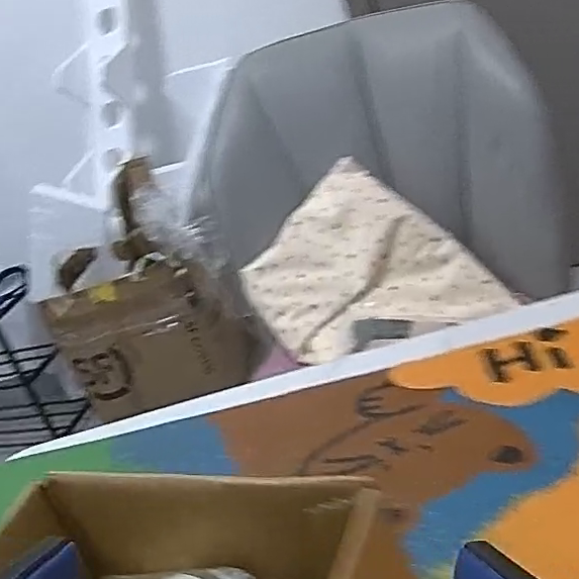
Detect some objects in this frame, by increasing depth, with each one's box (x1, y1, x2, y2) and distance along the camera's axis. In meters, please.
1. gray chair: [191, 2, 570, 297], 0.965 m
2. patterned cream pillow: [242, 159, 522, 363], 1.000 m
3. brown cardboard box: [40, 261, 253, 420], 1.821 m

